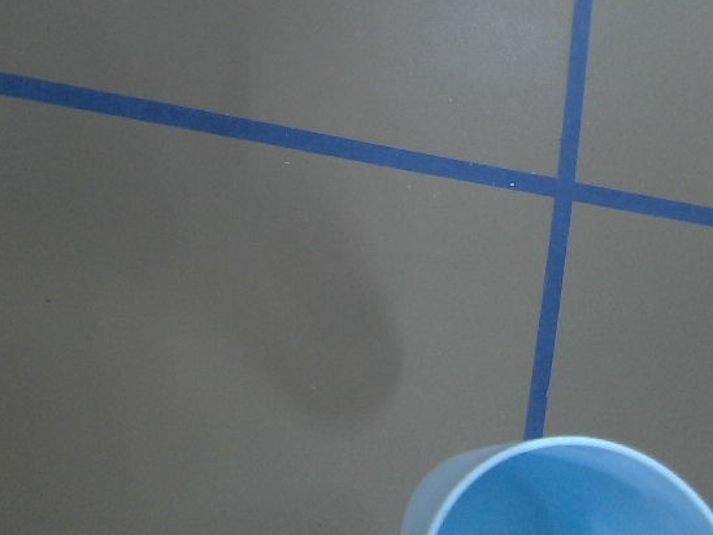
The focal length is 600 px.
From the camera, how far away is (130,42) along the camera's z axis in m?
0.27

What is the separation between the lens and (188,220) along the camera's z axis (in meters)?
0.28

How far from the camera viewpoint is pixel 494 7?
0.989ft

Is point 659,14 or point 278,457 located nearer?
point 278,457

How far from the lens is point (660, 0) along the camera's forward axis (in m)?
0.32

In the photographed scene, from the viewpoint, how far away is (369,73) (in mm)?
291

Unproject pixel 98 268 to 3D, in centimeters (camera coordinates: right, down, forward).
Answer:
(-11.5, 0.0, 27.1)

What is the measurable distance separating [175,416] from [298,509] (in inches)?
2.82

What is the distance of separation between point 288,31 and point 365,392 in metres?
0.18

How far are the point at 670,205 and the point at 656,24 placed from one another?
9.8 cm

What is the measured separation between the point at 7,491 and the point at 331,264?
0.17 m

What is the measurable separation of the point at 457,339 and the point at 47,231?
0.642ft

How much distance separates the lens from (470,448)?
0.977ft

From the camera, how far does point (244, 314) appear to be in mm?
281

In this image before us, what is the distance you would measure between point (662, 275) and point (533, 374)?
0.09 m

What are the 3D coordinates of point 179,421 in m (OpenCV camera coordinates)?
(-0.080, 0.070, 0.276)

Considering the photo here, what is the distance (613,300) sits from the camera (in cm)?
31.1

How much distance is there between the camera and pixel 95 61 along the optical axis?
0.27 m

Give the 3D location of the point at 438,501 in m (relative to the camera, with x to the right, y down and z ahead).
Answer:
(0.024, 0.069, 0.178)

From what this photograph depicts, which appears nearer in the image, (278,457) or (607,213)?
(278,457)

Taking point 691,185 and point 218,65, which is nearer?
point 218,65
